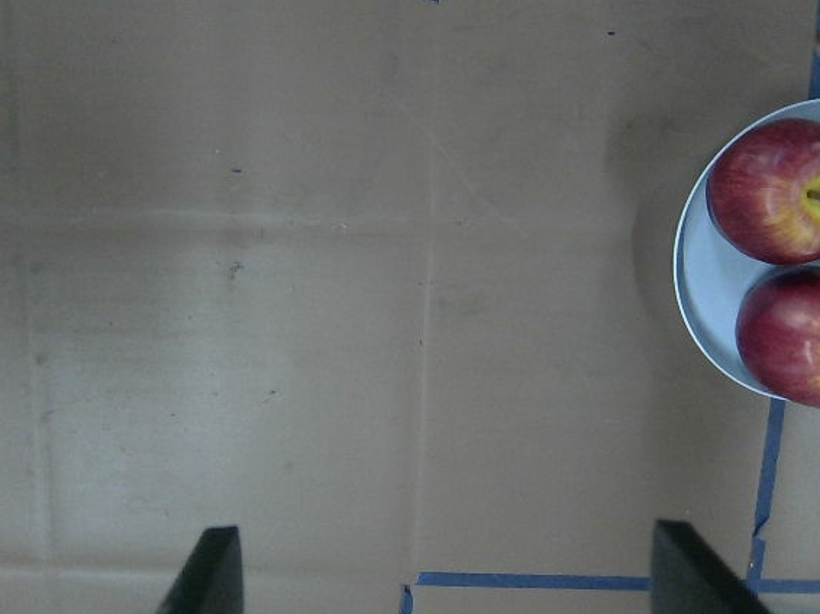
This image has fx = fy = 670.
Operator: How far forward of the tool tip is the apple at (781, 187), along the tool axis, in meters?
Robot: 0.195
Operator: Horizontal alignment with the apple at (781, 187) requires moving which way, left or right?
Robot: right
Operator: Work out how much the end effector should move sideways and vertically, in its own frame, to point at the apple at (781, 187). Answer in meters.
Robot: right by 0.185, up by 0.095
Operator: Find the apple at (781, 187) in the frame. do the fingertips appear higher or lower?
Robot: lower
